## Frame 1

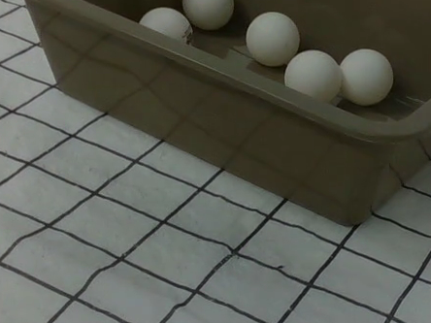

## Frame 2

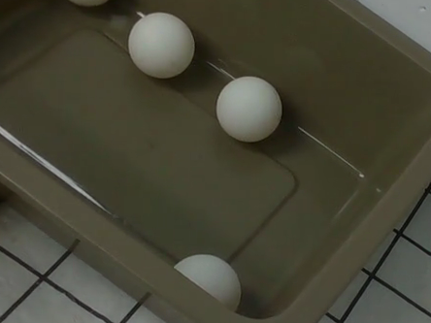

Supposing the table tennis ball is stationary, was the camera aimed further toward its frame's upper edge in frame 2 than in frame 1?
yes
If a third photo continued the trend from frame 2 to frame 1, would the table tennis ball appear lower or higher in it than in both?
higher
